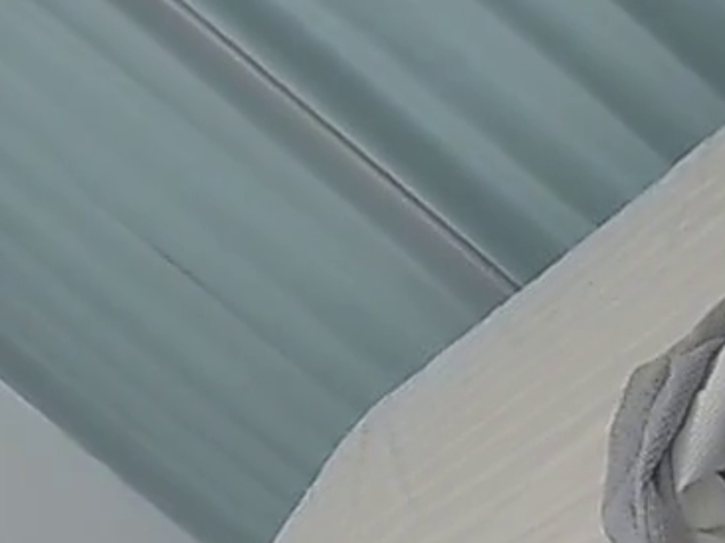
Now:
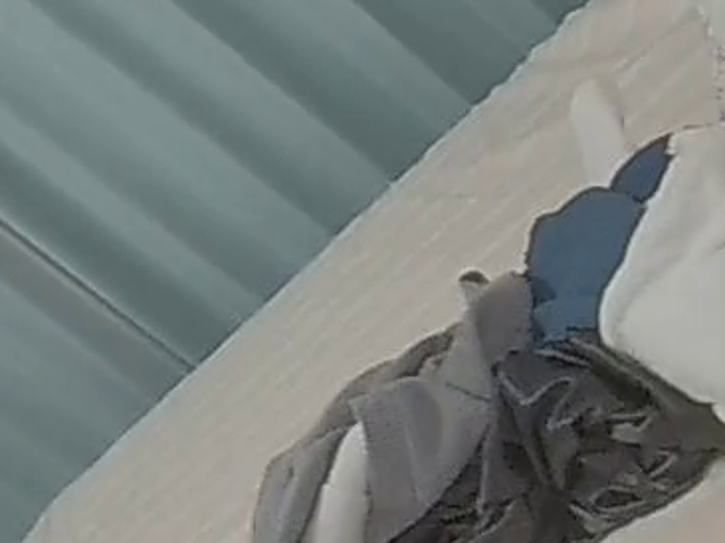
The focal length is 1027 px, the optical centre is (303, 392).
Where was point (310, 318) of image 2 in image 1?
[651, 241]
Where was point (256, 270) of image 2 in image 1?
[589, 194]
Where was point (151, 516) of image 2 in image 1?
[479, 427]
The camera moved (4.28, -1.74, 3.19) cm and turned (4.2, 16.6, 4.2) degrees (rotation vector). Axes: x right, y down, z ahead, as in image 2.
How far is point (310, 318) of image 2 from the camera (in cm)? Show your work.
In image 1: (651, 241)
Lens distortion: too large to triangulate
Depth ≈ 131.2 cm
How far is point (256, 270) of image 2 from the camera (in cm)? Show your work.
In image 1: (589, 194)
Lens distortion: too large to triangulate
Depth ≈ 196.1 cm
